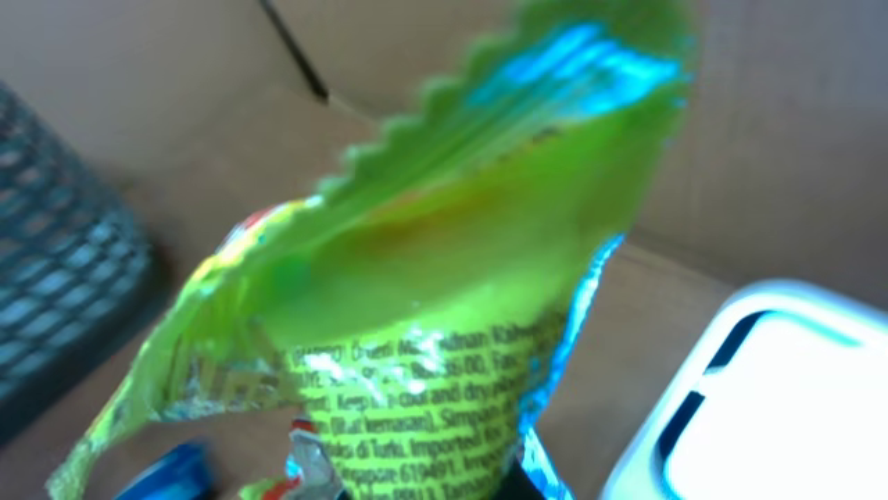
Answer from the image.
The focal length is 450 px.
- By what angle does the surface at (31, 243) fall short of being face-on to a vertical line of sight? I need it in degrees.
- About 84 deg.
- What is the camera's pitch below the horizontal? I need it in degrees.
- About 45 deg.
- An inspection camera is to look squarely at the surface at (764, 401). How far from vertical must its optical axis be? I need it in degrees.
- About 18 deg.
